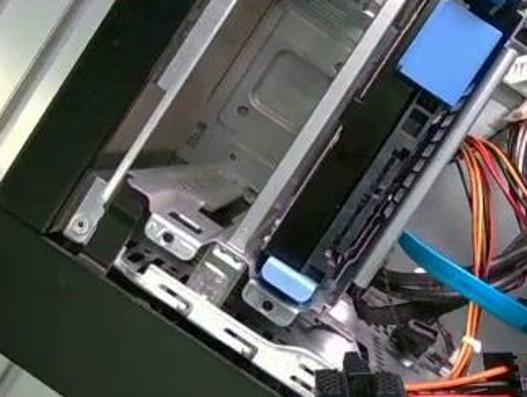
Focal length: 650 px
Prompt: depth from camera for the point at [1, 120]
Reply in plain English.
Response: Roughly 37.2 cm from the viewpoint.

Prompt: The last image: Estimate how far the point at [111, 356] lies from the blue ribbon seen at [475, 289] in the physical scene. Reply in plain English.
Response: Straight line: 12.4 cm.

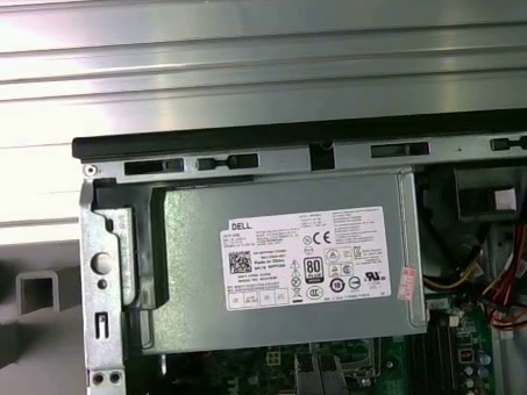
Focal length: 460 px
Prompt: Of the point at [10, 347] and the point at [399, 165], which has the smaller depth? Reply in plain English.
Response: It looks like the point at [399, 165] is nearer.

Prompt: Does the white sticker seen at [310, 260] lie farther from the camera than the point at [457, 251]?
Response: No.

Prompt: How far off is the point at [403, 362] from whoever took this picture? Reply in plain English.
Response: It's about 34.7 cm away.

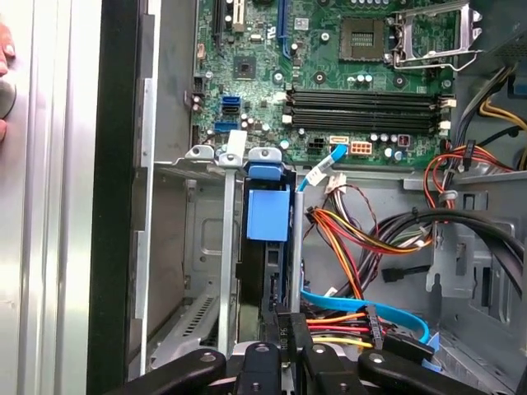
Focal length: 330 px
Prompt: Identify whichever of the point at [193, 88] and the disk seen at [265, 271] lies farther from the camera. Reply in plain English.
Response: The point at [193, 88] is the farther one.

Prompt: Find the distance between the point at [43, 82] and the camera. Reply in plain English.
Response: I'd estimate 33.6 cm.

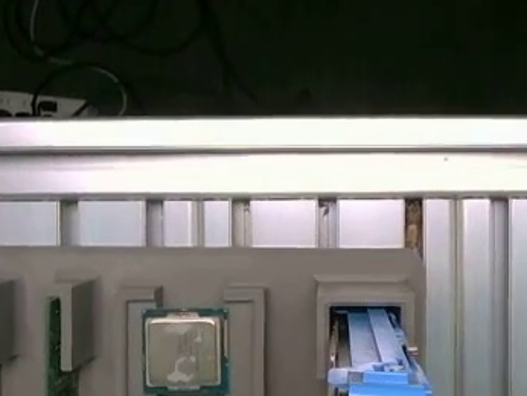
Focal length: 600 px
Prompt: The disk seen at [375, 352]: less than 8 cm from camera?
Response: No.

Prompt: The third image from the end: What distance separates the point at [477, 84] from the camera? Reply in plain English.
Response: It's roughly 37.6 cm from the lens.

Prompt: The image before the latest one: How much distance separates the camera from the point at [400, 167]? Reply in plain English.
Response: Around 31.1 cm.

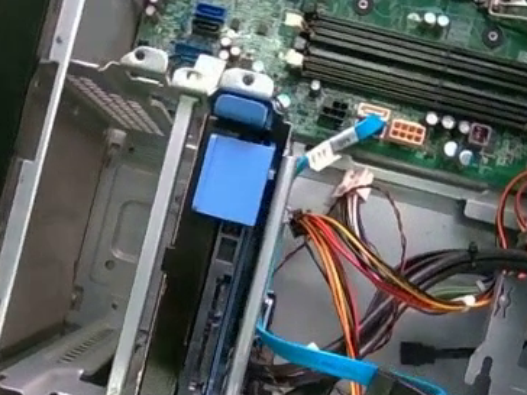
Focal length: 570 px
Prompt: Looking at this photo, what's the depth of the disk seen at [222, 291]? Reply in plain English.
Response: It's 18.9 cm away.

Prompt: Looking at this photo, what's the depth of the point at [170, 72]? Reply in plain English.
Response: The depth is 19.1 cm.

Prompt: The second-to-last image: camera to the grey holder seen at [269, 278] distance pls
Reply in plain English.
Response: I'd say 27.1 cm.

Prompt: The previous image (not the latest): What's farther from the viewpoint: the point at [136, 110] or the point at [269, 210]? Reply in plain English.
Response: It would be the point at [136, 110].

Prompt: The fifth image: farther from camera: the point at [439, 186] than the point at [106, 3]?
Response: Yes.

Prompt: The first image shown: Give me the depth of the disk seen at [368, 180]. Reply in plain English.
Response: Close to 19.3 cm.

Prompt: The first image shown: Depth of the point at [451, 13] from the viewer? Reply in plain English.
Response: Maybe 18.1 cm.

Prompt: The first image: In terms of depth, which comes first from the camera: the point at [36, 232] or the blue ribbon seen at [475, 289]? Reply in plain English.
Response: The point at [36, 232] is nearer.

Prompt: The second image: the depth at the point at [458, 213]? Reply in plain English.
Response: Looks like 21.5 cm.

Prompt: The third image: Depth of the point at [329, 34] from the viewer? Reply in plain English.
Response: It's about 30.6 cm away.

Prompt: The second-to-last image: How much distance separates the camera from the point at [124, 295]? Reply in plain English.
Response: Approximately 27.1 cm.

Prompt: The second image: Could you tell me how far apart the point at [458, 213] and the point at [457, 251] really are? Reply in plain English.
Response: I get 16.0 cm.

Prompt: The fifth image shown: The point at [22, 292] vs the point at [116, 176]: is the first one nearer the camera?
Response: Yes.

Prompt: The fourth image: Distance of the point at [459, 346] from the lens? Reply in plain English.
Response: I'd estimate 27.0 cm.

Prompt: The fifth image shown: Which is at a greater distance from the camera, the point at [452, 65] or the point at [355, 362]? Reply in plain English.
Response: The more distant is the point at [452, 65].

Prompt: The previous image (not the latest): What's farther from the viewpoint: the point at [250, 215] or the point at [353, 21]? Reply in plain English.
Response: The more distant is the point at [353, 21].

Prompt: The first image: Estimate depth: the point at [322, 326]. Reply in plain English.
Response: Somewhere near 22.7 cm.

